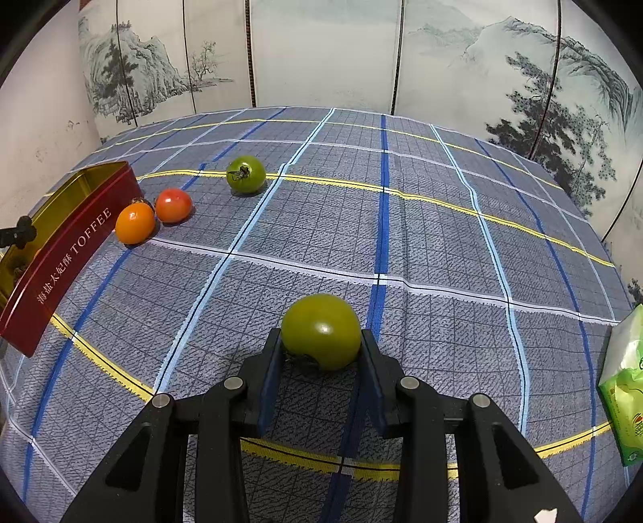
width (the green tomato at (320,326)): 0.036 m
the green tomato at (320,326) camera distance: 0.100 m
